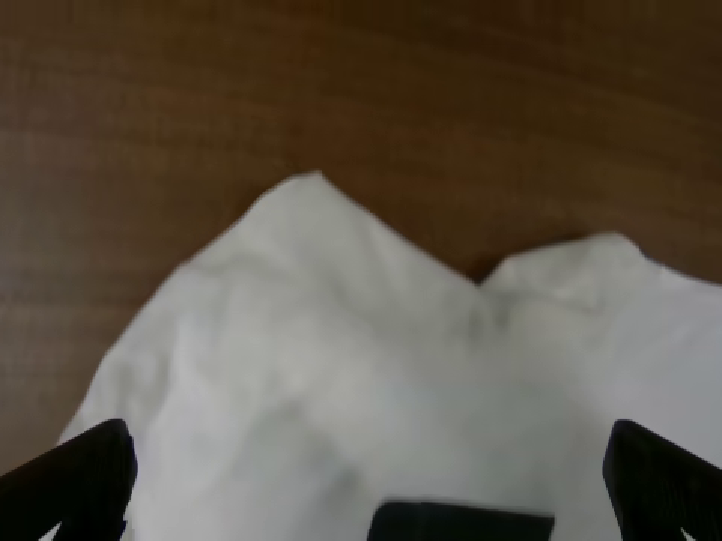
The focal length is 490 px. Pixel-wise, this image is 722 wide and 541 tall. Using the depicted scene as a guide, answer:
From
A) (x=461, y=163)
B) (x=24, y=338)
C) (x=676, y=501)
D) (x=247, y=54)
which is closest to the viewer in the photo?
(x=676, y=501)

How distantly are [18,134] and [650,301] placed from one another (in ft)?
1.000

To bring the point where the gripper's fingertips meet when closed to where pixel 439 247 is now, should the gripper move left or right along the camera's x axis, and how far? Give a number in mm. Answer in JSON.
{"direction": "right", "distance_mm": 36}

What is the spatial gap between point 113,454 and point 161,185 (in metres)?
0.137

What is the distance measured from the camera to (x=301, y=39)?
22.7 cm

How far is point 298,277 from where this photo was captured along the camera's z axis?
0.692 ft

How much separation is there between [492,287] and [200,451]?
0.482 feet

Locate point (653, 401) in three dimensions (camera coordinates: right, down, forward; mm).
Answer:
(153, 69, 249)

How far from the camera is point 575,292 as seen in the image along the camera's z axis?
0.246 metres

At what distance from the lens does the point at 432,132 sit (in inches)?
9.37

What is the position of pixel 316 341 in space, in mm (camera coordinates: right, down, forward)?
(-19, 30, 209)

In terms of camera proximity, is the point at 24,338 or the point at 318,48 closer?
the point at 24,338

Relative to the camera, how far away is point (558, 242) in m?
0.249

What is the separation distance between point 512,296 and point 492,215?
41 mm

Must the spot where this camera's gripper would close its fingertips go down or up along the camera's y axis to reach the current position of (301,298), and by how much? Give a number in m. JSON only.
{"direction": "up", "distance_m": 0.022}

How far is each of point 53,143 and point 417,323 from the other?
6.57 inches

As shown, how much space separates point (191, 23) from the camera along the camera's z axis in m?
0.215

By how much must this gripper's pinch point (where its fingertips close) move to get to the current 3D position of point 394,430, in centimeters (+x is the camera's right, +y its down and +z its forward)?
(1.3, 3.6, 11.7)

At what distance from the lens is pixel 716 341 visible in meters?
0.266

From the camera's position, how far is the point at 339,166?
0.223 meters

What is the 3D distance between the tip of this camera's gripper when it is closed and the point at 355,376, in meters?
0.117

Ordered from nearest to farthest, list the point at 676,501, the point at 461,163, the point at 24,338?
the point at 676,501, the point at 24,338, the point at 461,163

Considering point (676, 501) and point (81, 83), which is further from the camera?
point (81, 83)

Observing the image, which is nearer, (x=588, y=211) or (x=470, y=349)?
(x=470, y=349)

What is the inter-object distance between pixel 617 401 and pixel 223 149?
8.90 inches

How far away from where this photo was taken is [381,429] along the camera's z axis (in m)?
0.211

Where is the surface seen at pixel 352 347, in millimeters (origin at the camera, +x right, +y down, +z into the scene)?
(-4, 34, 213)
